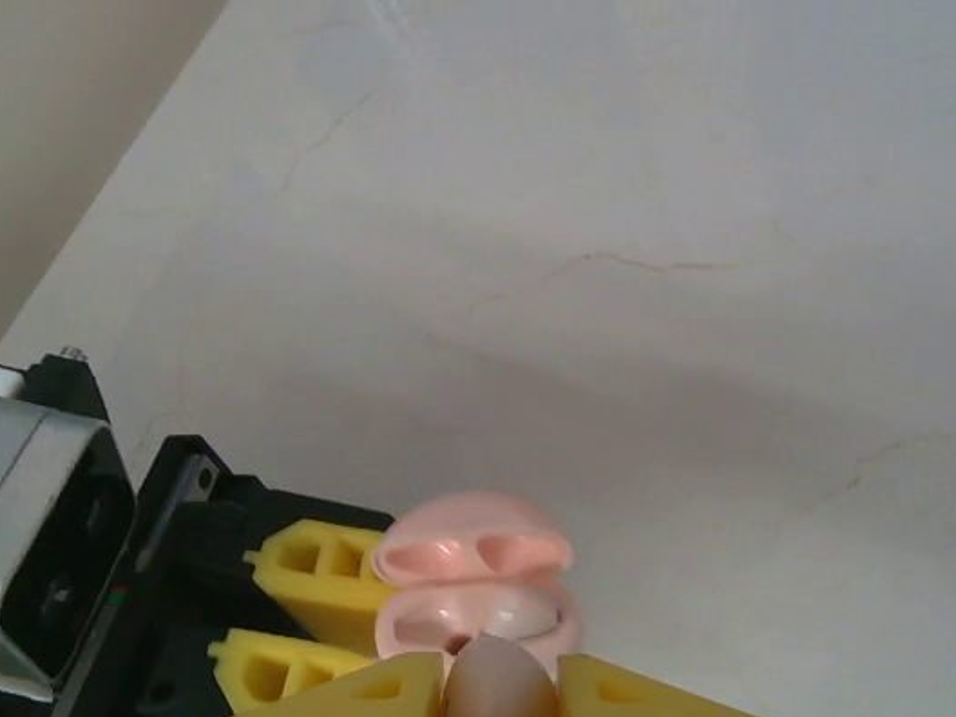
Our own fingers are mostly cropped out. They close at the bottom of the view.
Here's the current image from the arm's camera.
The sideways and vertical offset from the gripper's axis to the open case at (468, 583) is 7 mm left and 33 mm down.
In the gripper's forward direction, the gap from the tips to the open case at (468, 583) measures 64 mm.
